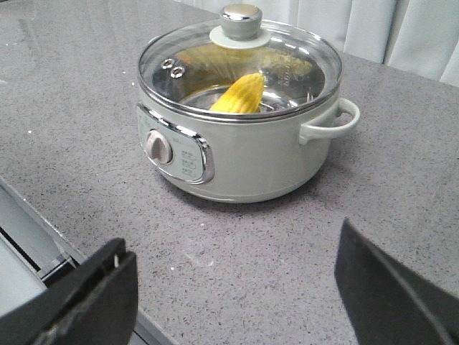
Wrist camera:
**Question:** Which side should I shove the chrome knob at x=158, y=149 from, right or left, so it slides out of the frame across the more distant side edge?
**Answer:** left

**Question:** Starting your eye at the chrome knob in the image and moving it to the yellow corn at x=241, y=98, does your gaze move right or left?
**Answer:** right

